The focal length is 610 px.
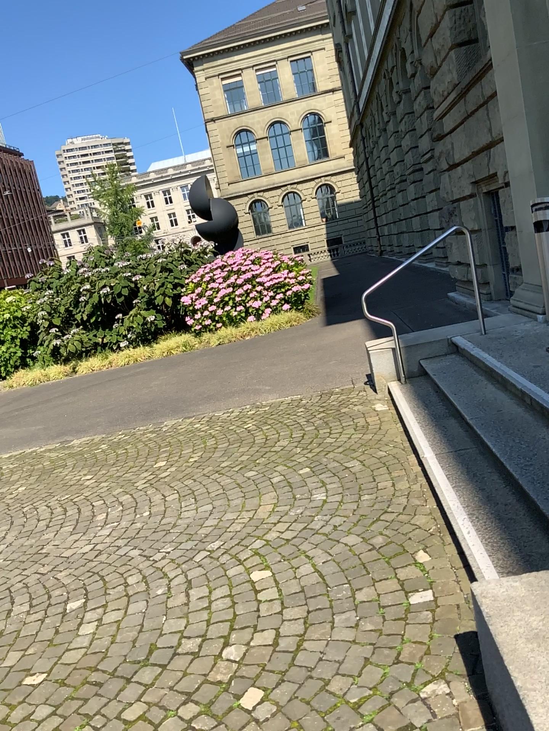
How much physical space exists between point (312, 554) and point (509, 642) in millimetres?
1614

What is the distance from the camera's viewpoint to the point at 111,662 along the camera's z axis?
2521 millimetres

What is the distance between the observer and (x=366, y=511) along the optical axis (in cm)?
342

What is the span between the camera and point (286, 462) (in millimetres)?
4480

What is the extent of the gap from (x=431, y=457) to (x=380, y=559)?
1.11 metres

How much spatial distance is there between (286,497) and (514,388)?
65.2 inches

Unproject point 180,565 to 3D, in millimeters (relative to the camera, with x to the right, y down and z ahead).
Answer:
(-491, 1100, 3223)

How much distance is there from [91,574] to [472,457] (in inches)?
88.2

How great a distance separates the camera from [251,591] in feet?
9.34

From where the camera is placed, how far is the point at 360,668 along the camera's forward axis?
2.17m

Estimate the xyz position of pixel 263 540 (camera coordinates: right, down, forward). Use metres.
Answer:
(-0.06, 1.00, 3.35)

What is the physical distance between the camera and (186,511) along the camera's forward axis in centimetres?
392

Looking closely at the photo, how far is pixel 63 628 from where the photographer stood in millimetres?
2848

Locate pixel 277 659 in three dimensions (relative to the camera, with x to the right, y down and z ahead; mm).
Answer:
(16, 1152, 2322)

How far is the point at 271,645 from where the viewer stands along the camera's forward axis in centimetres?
241

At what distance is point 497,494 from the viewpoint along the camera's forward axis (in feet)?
9.97
